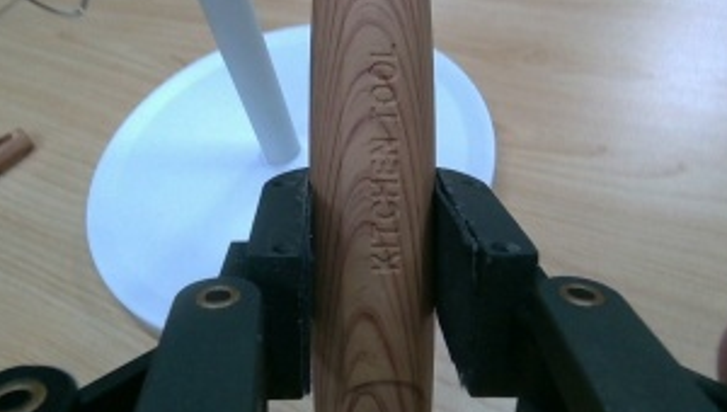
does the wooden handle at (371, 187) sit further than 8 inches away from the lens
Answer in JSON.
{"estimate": false}

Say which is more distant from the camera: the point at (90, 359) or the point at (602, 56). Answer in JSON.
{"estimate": "point at (602, 56)"}

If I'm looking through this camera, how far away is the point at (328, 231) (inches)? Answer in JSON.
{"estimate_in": 3.6}

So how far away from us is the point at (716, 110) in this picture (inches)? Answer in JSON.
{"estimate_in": 10.1}

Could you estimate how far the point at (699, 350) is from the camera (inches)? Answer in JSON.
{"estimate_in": 7.6}

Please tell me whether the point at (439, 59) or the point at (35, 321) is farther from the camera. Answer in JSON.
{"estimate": "point at (439, 59)"}

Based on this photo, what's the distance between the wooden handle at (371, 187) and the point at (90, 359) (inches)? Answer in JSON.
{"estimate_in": 7.5}

